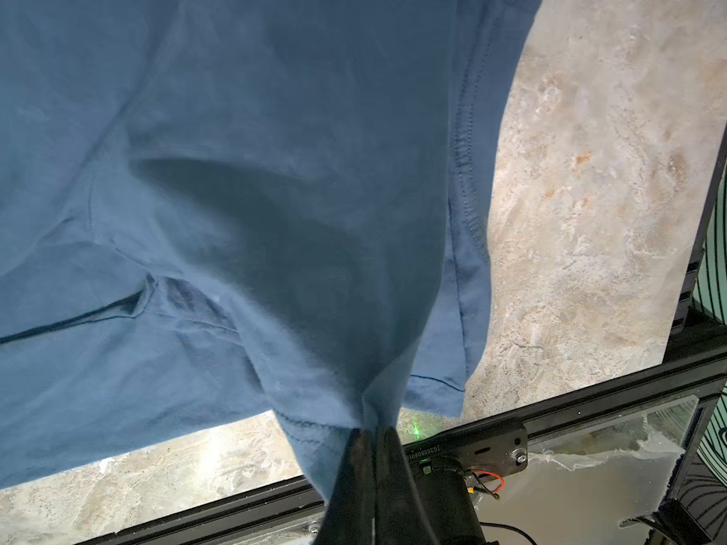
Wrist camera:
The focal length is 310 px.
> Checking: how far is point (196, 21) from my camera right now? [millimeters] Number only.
123
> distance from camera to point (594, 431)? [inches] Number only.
12.0
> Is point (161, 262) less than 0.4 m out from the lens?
yes
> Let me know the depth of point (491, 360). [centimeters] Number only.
25.0
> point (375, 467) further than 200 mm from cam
no
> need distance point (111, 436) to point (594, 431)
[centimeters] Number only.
43.0
